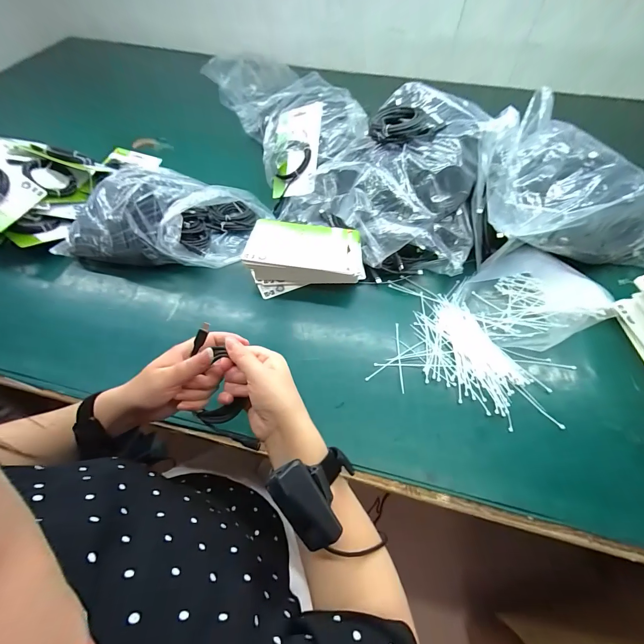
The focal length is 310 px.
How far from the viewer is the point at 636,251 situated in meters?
0.542

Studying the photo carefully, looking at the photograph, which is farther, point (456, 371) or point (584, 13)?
point (584, 13)

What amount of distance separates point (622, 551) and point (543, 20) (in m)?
1.446

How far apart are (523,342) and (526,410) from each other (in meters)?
0.110

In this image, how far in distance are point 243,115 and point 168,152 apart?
21.0 centimetres

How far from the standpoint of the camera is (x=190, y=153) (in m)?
0.922

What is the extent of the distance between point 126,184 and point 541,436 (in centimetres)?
73.1

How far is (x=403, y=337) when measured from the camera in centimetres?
48.1

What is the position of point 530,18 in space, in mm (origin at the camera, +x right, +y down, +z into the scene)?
(668, -972, 993)

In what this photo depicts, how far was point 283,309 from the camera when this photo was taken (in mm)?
504

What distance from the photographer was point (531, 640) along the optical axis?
660mm

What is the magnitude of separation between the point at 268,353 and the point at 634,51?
1569 mm

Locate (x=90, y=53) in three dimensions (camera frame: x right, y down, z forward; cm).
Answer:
(-66.8, -77.4, 89.3)

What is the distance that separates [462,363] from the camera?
1.485 ft

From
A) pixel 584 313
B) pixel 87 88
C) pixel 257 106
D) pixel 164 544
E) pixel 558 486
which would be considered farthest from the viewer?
pixel 87 88

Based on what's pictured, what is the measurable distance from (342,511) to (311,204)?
0.488 meters

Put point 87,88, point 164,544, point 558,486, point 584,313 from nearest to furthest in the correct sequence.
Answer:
point 164,544 → point 558,486 → point 584,313 → point 87,88

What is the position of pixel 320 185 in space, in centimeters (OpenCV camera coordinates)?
(-0.2, -26.9, 60.8)

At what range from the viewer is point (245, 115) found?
78.4 cm

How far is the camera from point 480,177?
1.624ft

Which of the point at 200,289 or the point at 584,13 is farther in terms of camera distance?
the point at 584,13

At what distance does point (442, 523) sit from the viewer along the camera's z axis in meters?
1.043

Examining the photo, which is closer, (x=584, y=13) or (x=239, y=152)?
(x=239, y=152)
